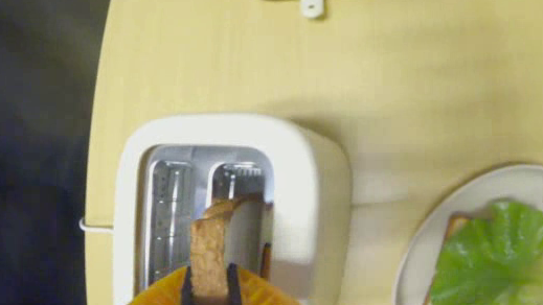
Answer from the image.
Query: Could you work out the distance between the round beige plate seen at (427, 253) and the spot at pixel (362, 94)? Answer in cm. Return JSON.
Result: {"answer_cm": 17.4}
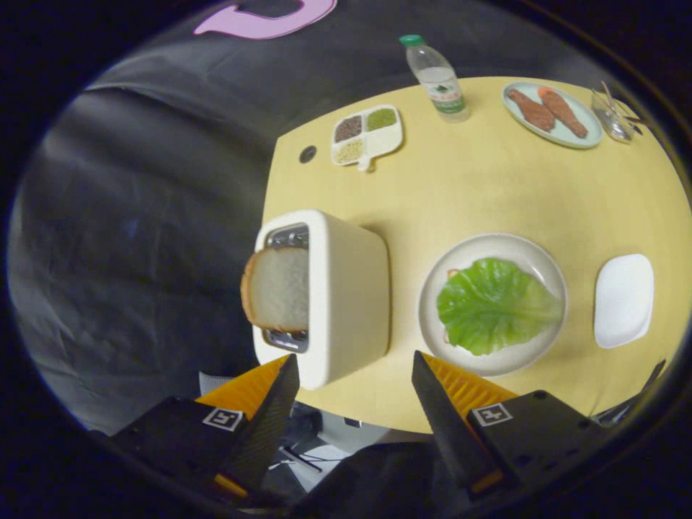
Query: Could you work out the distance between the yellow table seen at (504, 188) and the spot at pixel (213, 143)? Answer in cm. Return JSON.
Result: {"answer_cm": 78.3}
